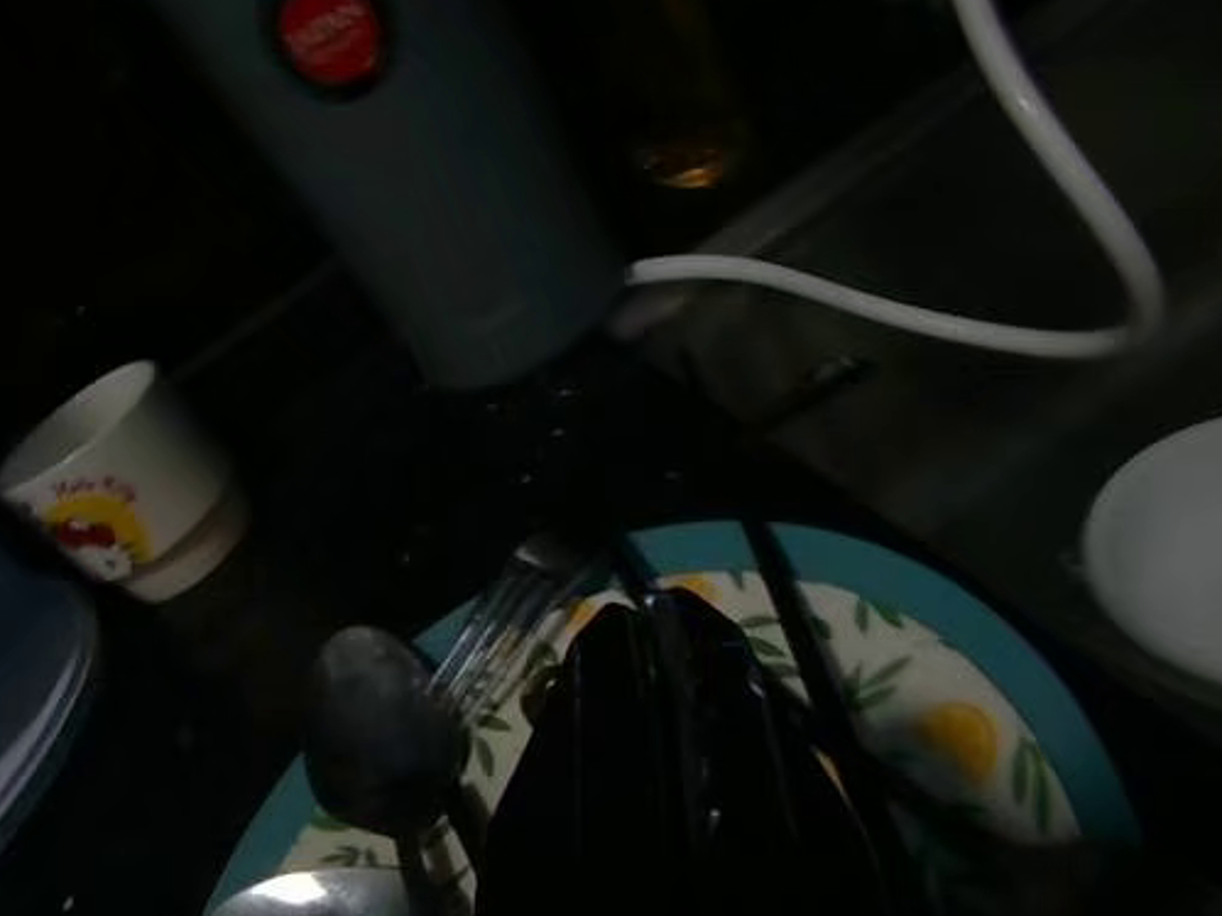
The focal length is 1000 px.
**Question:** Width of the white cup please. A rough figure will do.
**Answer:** approximately 7cm

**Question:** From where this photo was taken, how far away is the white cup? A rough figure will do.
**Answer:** approximately 40cm

